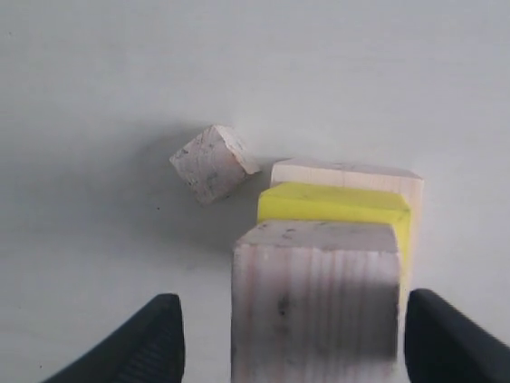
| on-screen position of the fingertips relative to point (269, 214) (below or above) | below |
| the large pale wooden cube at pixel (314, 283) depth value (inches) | 5 |
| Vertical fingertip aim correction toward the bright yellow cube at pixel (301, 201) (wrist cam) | up |
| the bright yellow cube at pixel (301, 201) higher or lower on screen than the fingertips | higher |
